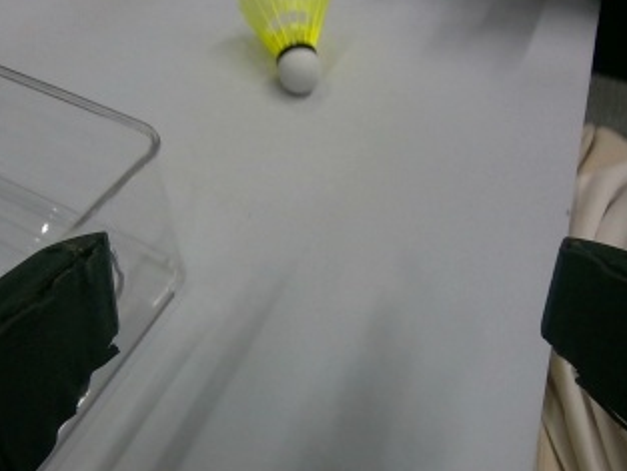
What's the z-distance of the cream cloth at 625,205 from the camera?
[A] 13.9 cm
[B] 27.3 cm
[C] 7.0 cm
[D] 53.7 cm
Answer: B
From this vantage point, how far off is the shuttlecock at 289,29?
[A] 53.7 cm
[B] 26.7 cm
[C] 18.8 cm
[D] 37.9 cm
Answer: B
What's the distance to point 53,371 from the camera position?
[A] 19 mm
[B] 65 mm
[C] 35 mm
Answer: B
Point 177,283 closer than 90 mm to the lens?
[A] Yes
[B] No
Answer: B
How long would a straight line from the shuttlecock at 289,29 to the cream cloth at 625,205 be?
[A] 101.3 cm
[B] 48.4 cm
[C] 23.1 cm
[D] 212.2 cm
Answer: C
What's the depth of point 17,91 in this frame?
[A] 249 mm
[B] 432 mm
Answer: A
